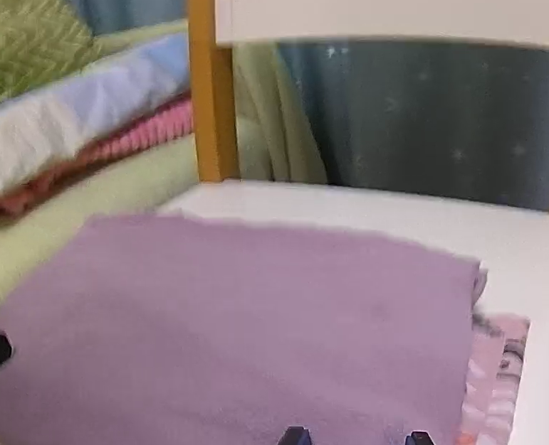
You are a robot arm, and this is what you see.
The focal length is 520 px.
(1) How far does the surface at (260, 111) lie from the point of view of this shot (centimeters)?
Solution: about 85.4 cm
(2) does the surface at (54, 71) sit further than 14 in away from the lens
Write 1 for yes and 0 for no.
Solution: 1
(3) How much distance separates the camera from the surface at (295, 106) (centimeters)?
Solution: about 87.3 cm
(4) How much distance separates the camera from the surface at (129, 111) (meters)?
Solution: about 0.707 m
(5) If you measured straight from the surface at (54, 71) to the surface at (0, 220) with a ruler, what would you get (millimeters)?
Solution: about 335 mm
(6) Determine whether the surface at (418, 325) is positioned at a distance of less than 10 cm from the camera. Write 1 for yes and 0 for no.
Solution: 0
